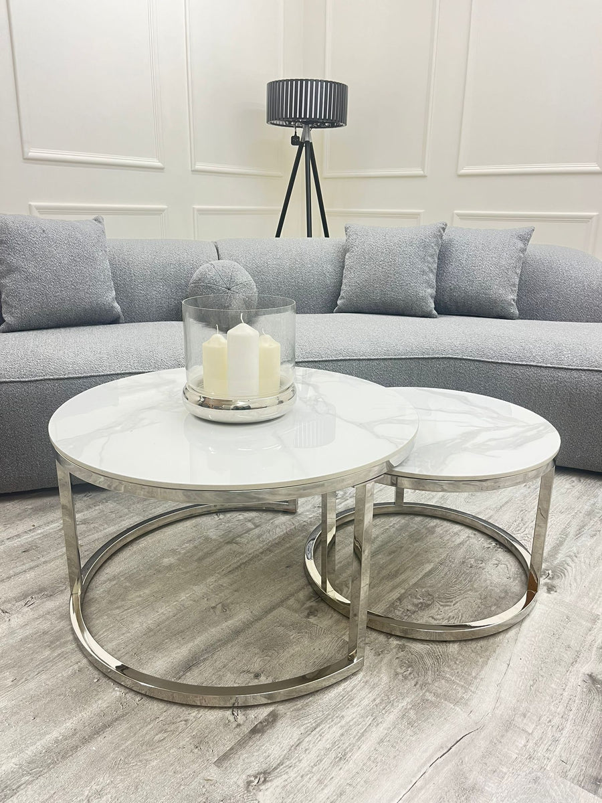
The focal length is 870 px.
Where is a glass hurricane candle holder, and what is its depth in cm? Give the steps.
Pixel: (238, 358)
Opposite edges: (229, 296), (241, 422)
Span in pixels = sqrt((241 - 229)^2 + (422 - 296)^2) = 127 px
Actual span: about 30.0 cm
Distance from the camera = focal length * actual span / span in pixels = 870 * 30.0 / 127 = 205.5 cm
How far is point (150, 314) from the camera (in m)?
3.323
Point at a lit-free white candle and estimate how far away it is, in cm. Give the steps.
Pixel: (243, 361)
Opposite edges: (241, 316), (242, 396)
Span in pixels = sqrt((242 - 241)^2 + (396 - 316)^2) = 80 px
Actual span: about 18.5 cm
Distance from the camera = focal length * actual span / span in pixels = 870 * 18.5 / 80 = 201.2 cm
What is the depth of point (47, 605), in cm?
216.8
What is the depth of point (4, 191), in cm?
391.3
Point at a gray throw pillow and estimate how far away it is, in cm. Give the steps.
Pixel: (390, 270)
Opposite edges: (338, 296), (440, 245)
Span in pixels = sqrt((440 - 338)^2 + (296 - 245)^2) = 114 px
Actual span: about 44.8 cm
Distance from the camera = focal length * actual span / span in pixels = 870 * 44.8 / 114 = 341.9 cm
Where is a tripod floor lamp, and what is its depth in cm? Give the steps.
Pixel: (306, 116)
Opposite edges: (308, 77), (308, 235)
Span in pixels = 235 - 77 = 158 px
Actual span: about 79.2 cm
Distance from the camera = focal length * actual span / span in pixels = 870 * 79.2 / 158 = 436.1 cm
